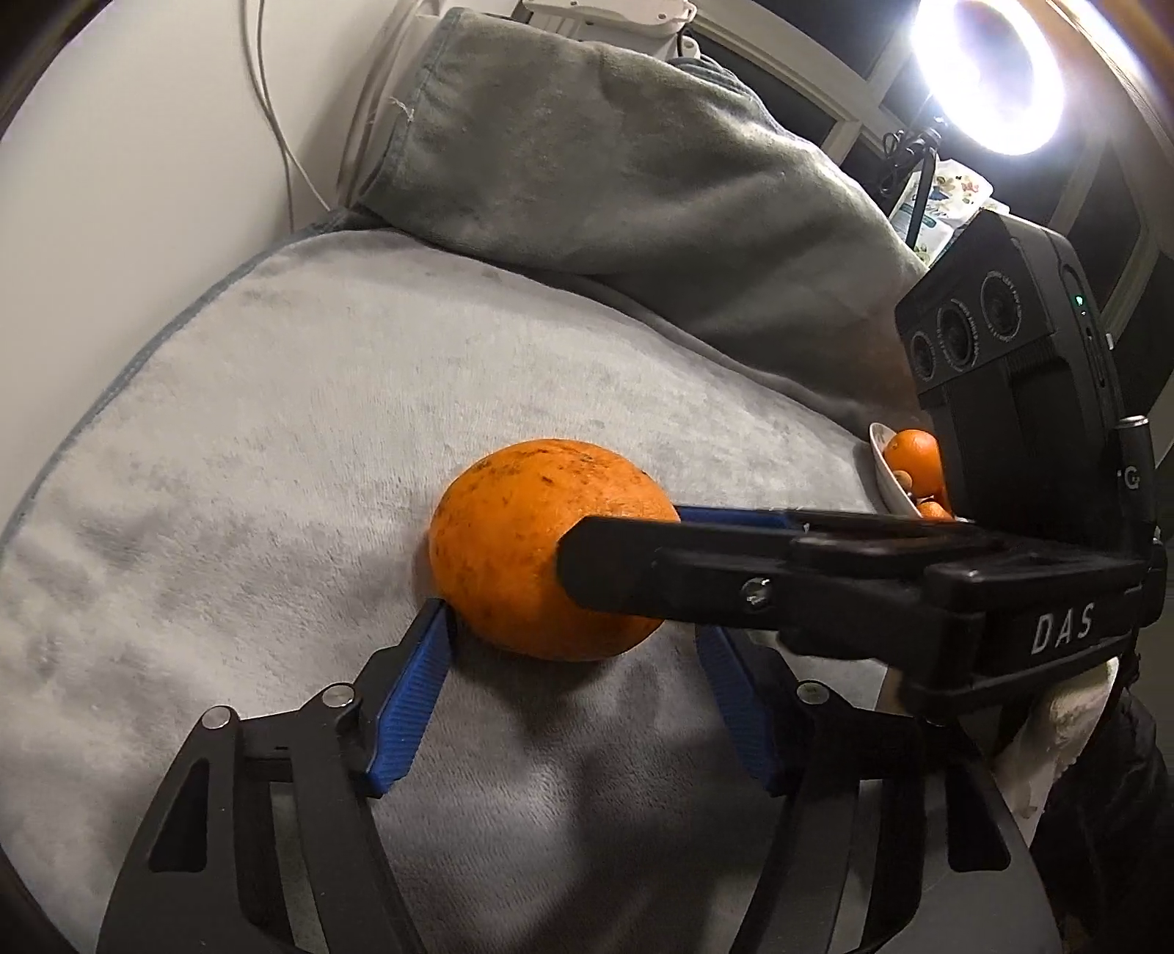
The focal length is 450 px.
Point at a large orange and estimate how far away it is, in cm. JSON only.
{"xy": [499, 521], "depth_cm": 9.9}
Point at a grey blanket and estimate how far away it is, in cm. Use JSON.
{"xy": [654, 180], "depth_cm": 25.9}
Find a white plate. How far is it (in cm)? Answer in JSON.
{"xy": [894, 498], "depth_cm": 30.3}
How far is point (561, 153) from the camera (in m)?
0.249
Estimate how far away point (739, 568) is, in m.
0.068
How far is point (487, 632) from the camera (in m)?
0.102
